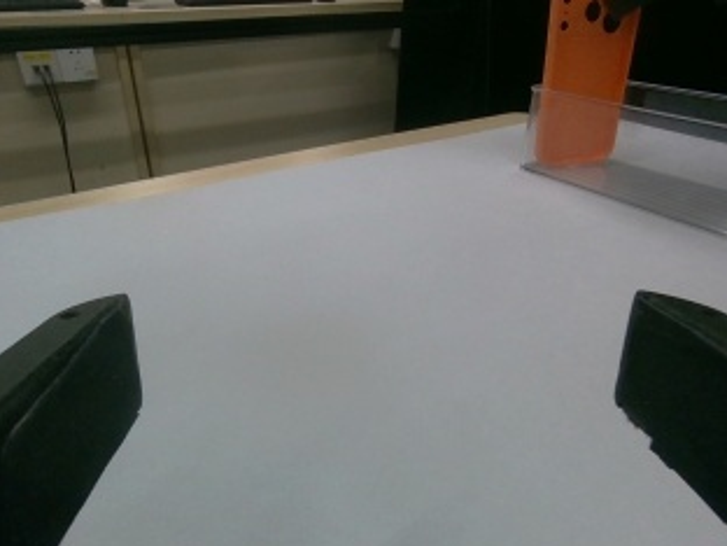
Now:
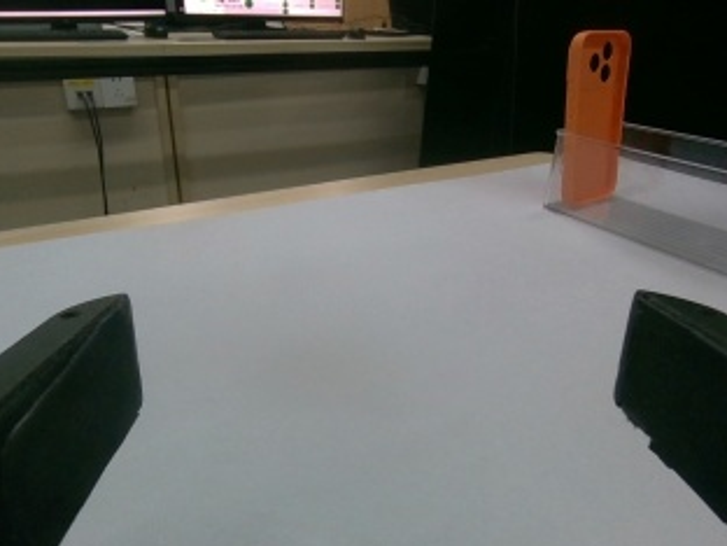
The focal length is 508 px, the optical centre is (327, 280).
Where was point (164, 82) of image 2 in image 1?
[126, 53]
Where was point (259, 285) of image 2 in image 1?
[229, 261]
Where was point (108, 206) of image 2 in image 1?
[75, 184]
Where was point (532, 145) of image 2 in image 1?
[509, 106]
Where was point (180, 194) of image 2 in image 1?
[150, 169]
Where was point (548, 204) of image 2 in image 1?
[525, 164]
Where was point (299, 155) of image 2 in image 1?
[271, 125]
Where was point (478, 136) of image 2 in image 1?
[453, 99]
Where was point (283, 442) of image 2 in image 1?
[256, 426]
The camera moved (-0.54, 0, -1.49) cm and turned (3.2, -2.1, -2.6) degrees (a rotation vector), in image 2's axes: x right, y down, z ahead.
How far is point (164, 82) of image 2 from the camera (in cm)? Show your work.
Match in image 1: (126, 53)
Lens distortion: small
With the camera's turn undone = (126, 53) rotated by (-3.2, 2.1, 2.6) degrees = (161, 81)
Disparity in x = 161 - 164 = -3 px, too small to triangulate
Estimated depth ≈ 139.9 cm
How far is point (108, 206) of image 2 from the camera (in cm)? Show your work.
Match in image 1: (75, 184)
Lens distortion: small
With the camera's turn undone = (75, 184) rotated by (-3.2, 2.1, 2.6) degrees = (104, 204)
Disparity in x = 104 - 108 = -4 px, too small to triangulate
Estimated depth ≈ 145.7 cm
